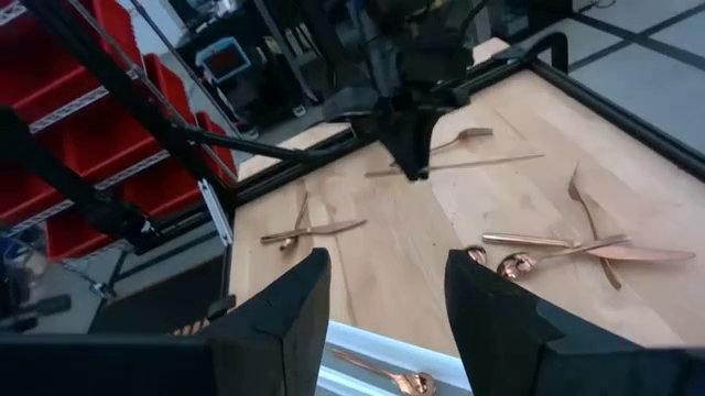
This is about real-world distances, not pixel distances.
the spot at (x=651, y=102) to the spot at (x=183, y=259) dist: 267.1 centimetres.
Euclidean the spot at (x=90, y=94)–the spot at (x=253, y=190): 109.7 centimetres.
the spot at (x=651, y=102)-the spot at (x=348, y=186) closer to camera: The spot at (x=348, y=186).
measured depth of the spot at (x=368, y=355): 46.5 centimetres.
